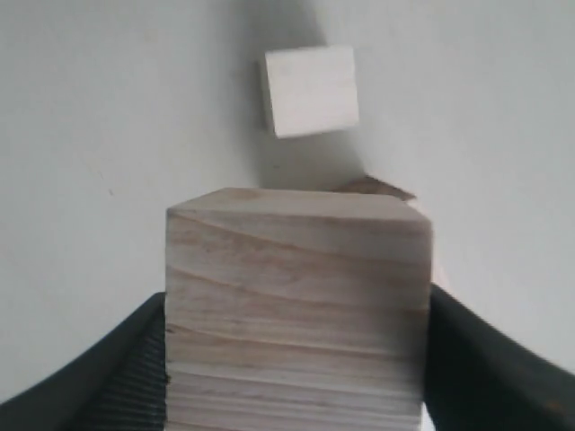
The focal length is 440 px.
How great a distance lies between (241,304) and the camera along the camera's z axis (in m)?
0.107

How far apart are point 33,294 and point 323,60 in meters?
0.237

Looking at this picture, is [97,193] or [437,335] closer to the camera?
[437,335]

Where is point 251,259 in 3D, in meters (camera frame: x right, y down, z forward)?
(-0.008, 0.015, 0.105)

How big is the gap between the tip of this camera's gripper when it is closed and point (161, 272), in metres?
0.206

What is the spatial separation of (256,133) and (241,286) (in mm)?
203

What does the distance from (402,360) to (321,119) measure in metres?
0.169

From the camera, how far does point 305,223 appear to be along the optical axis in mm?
105

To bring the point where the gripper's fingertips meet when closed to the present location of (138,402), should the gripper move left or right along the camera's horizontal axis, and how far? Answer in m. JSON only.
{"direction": "left", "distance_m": 0.032}

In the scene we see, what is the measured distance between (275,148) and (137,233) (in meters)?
0.108

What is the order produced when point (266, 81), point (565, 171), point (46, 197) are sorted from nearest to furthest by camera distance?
point (266, 81)
point (46, 197)
point (565, 171)

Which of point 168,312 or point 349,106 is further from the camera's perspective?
point 349,106

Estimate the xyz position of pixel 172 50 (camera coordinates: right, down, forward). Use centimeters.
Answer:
(-7.1, -9.2, 27.9)

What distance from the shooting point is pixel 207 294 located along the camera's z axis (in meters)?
0.106

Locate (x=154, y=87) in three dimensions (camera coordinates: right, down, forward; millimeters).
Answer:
(-84, -70, 282)

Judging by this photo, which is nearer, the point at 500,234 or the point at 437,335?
the point at 437,335

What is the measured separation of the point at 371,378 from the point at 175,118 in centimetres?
22.2

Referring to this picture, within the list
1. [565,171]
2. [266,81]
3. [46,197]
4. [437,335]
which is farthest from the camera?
[565,171]

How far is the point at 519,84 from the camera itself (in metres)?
0.325

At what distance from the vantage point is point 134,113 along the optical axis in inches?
11.12

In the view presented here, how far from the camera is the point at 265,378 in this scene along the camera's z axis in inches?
4.29

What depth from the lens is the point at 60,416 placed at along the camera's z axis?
66 millimetres

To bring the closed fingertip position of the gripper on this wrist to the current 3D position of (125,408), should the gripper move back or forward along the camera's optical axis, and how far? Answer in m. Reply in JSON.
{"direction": "back", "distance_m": 0.034}

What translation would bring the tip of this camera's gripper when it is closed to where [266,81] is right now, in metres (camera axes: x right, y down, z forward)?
(-0.013, -0.101, 0.136)

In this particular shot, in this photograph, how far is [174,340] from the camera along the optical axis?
0.107 m

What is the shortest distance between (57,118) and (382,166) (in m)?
0.216

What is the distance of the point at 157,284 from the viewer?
307 millimetres
